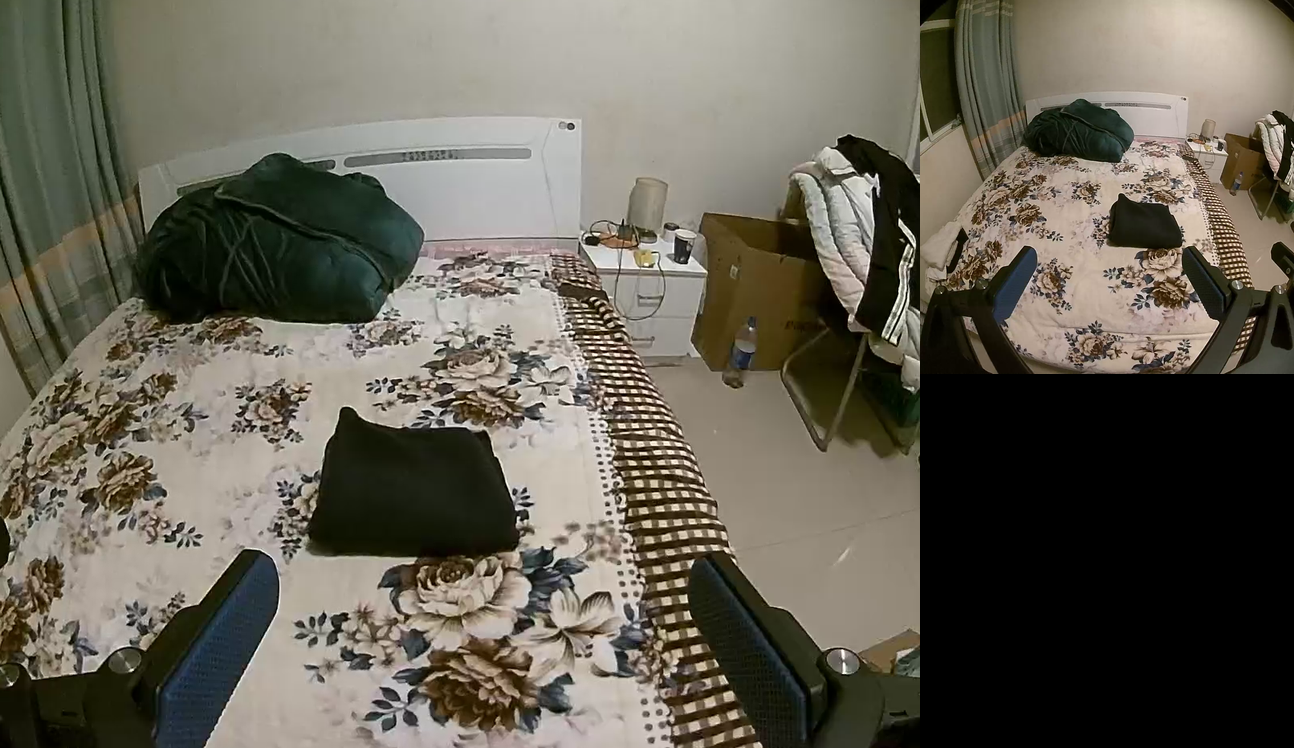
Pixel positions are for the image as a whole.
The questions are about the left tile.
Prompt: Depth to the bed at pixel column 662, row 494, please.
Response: 30.2 inches

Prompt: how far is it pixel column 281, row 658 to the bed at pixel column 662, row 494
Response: 25.9 inches

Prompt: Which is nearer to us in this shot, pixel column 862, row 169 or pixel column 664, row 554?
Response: pixel column 664, row 554

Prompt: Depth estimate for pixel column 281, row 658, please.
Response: 21.7 inches

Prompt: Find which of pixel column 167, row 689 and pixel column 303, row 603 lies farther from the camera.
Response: pixel column 303, row 603

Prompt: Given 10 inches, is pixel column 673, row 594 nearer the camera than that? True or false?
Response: false

